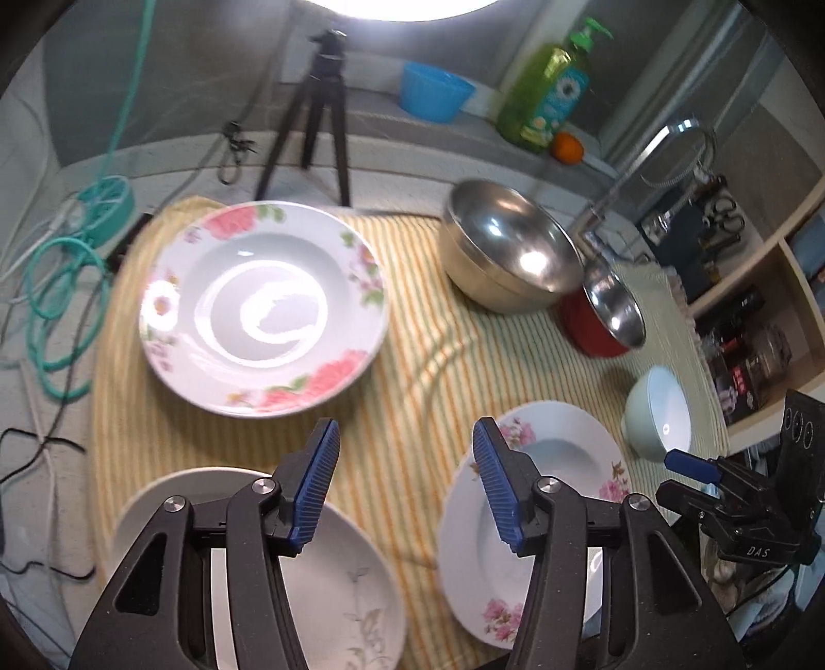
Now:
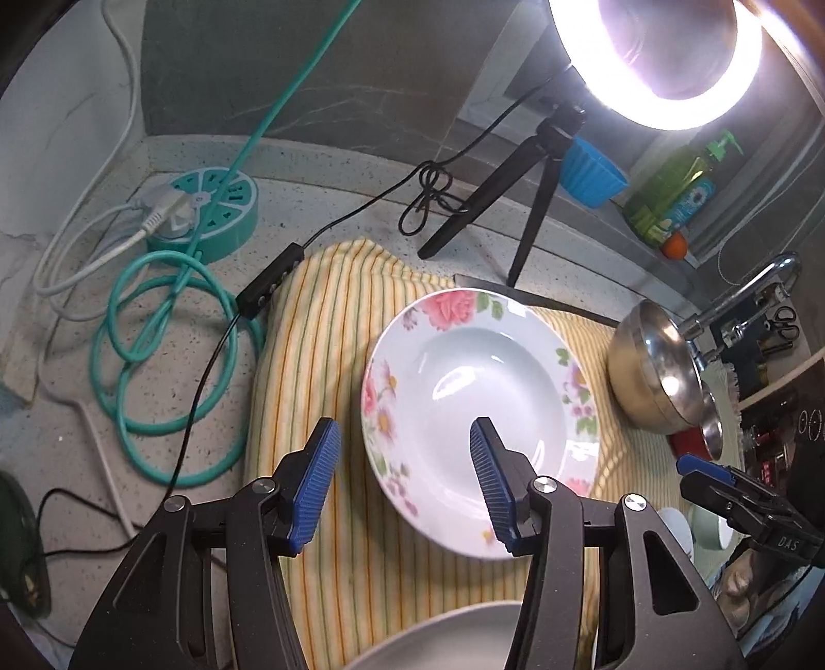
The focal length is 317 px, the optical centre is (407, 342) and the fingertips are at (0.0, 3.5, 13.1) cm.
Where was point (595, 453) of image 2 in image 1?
[381, 322]
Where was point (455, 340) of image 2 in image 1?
[240, 246]
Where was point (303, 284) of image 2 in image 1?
[144, 239]
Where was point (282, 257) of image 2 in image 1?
[136, 225]
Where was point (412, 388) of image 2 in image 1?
[197, 286]
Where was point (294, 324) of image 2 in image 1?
[131, 264]
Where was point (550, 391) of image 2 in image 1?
[337, 273]
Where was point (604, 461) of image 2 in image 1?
[433, 345]
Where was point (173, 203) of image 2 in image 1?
[68, 208]
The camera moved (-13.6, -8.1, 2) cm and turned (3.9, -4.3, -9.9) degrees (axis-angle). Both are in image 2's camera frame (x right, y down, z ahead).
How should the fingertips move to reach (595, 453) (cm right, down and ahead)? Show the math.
Match in image 1: (381, 322)
Lens distortion: too large to triangulate
Depth ≈ 19.0 cm
Right of the camera ≈ 13.6 cm
Down from the camera ≈ 8.0 cm
From the fingertips = (right, down, depth) − fingertips = (13.6, 8.0, 19.0) − (0.0, 3.5, 13.1) = (13.6, 4.5, 5.9) cm
Would closing now pinch that exact spot? no
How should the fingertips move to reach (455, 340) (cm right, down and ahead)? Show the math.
Match in image 1: (240, 246)
Lens distortion: too large to triangulate
Depth ≈ 21.3 cm
Right of the camera = (x − centre x) × depth / focal length = (455 − 407) × 21.3 / 317 = 3.2 cm
Down from the camera = (y − centre y) × depth / focal length = (340 − 342) × 21.3 / 317 = -0.1 cm
From the fingertips = (right, down, depth) − fingertips = (3.2, -0.1, 21.3) − (0.0, 3.5, 13.1) = (3.2, -3.6, 8.2) cm
Would closing now pinch that exact spot? no
